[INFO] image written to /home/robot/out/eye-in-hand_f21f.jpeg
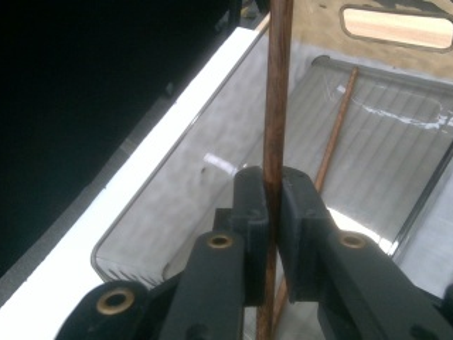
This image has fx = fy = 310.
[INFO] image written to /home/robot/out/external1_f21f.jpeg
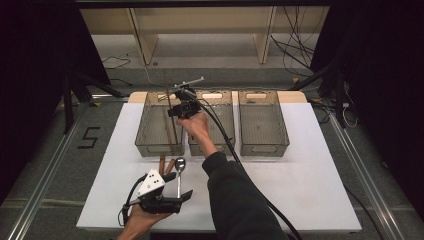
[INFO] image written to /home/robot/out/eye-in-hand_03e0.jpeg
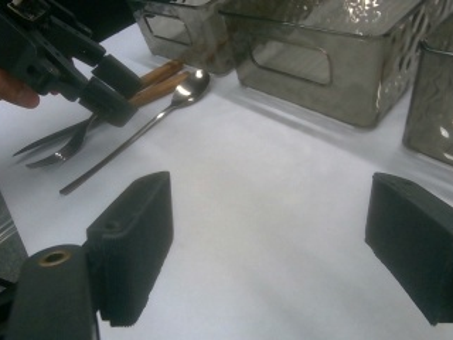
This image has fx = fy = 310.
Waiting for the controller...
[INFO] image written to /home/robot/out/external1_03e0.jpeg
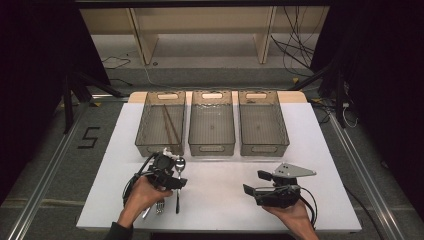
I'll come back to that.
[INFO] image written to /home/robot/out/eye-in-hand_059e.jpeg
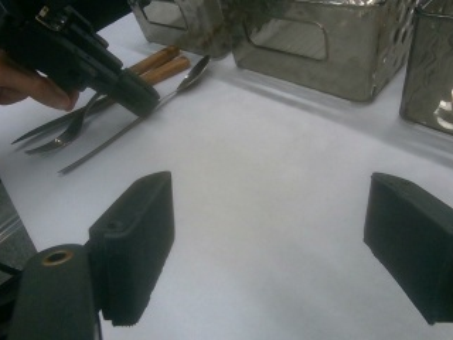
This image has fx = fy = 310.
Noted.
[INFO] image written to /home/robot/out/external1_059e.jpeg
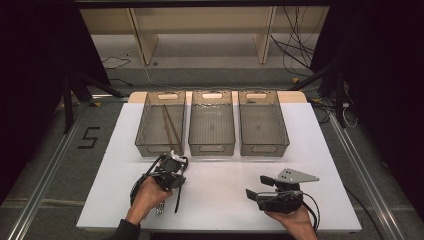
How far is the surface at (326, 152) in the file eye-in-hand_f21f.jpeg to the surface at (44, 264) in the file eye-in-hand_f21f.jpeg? The real-world distance between the surface at (326, 152) in the file eye-in-hand_f21f.jpeg and the surface at (44, 264) in the file eye-in-hand_f21f.jpeg is approximately 30.8 cm.
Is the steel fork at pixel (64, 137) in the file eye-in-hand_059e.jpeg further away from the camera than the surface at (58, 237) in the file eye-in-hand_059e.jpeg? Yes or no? yes
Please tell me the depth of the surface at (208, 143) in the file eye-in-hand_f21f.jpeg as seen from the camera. The surface at (208, 143) in the file eye-in-hand_f21f.jpeg lies at roughly 24.6 cm from the camera.
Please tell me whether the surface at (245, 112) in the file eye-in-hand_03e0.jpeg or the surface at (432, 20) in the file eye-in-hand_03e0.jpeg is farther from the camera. Seen from the camera, of the surface at (245, 112) in the file eye-in-hand_03e0.jpeg and the surface at (432, 20) in the file eye-in-hand_03e0.jpeg the further one is the surface at (245, 112) in the file eye-in-hand_03e0.jpeg.
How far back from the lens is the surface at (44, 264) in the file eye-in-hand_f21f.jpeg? The depth of the surface at (44, 264) in the file eye-in-hand_f21f.jpeg is 33.3 cm.
